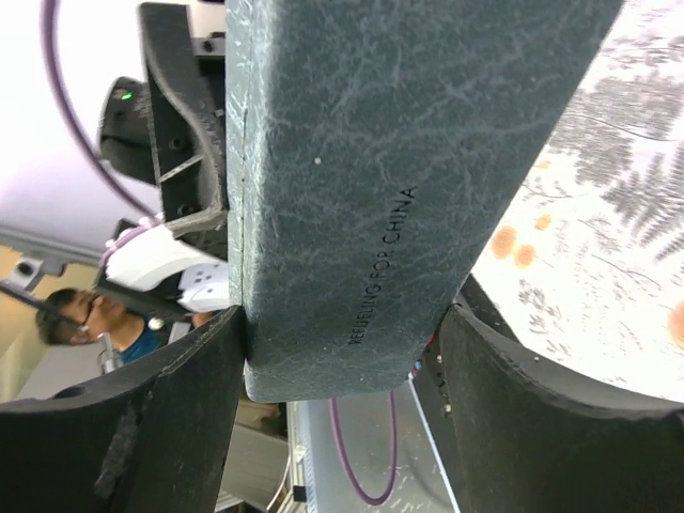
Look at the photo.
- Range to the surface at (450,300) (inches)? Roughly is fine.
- Approx. 5 inches.
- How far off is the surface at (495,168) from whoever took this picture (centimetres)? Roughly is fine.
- Approx. 9 centimetres.
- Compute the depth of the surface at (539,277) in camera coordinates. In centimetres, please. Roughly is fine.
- Approx. 41 centimetres.
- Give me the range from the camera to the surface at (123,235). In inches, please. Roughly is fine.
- Approx. 18 inches.
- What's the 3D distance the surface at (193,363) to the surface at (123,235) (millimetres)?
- Approx. 435 millimetres.
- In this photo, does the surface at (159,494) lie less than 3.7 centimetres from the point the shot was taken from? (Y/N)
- N.
